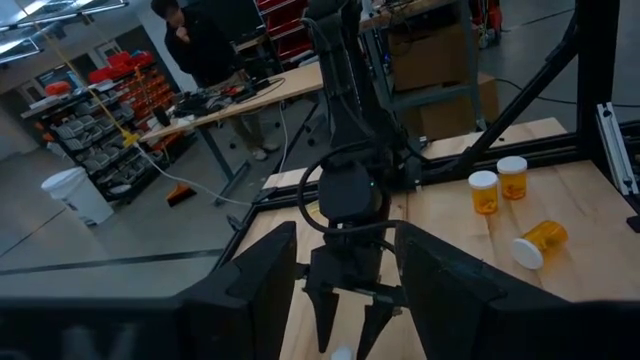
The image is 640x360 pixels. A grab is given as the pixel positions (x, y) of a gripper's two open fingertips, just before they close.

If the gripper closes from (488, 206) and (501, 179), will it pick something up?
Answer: No

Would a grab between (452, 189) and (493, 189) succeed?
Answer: No

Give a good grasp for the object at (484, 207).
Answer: [[465, 193], [505, 190]]

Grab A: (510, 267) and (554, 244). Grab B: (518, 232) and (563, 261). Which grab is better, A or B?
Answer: B

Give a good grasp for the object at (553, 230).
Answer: [[514, 235], [559, 265]]

